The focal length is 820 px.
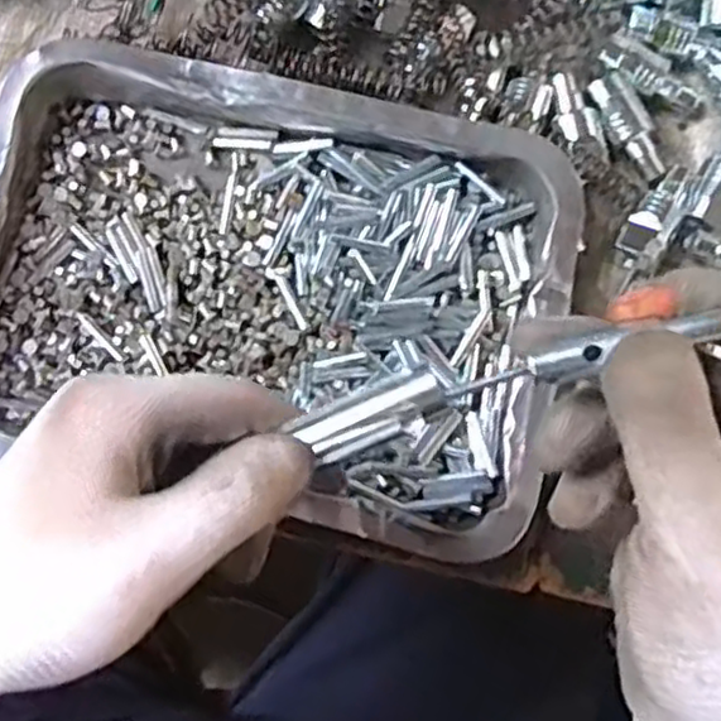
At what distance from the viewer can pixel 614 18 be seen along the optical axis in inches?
15.84

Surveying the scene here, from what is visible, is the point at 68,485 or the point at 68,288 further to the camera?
the point at 68,288

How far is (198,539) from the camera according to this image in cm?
21.9

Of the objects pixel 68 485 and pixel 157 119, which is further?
pixel 157 119

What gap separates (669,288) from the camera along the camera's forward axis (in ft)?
0.768

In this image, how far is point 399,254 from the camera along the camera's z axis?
1.227ft

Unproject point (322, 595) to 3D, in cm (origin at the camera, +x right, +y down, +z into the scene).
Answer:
(-2.9, 14.5, 54.4)

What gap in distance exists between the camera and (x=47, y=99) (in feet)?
1.141

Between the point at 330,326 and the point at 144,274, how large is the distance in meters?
0.086

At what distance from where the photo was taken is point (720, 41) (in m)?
0.411

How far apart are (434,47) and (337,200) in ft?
0.300

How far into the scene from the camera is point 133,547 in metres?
0.214

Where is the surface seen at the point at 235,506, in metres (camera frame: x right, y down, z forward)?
(-0.035, 0.038, 0.224)

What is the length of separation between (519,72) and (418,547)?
22.3cm

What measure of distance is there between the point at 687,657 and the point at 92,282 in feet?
0.841

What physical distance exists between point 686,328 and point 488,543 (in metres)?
0.147

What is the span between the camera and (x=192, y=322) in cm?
35.8

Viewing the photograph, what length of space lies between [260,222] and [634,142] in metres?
0.176

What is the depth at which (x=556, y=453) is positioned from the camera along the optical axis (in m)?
0.249

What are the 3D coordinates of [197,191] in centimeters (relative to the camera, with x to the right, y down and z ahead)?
(-7.6, -7.9, 36.6)
